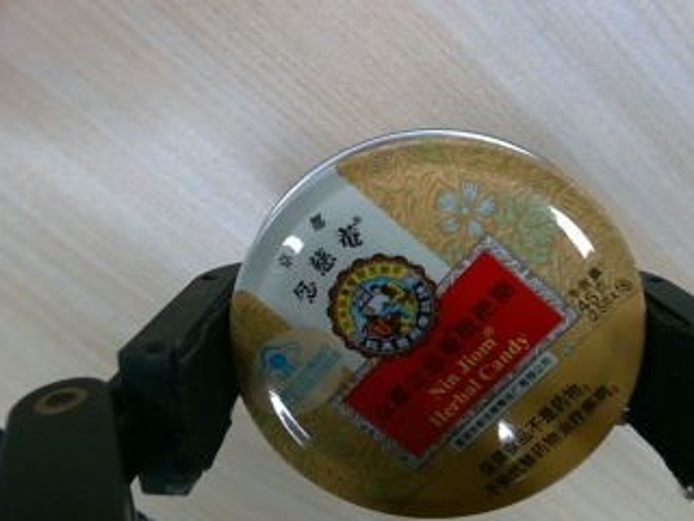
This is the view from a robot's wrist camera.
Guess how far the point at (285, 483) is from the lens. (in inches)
6.8 in
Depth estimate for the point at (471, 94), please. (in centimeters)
12.5 cm
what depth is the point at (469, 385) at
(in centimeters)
6.9 cm
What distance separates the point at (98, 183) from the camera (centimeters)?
13.9 cm
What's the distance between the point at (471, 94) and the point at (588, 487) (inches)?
5.7 in
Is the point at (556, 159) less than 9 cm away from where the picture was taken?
Nope
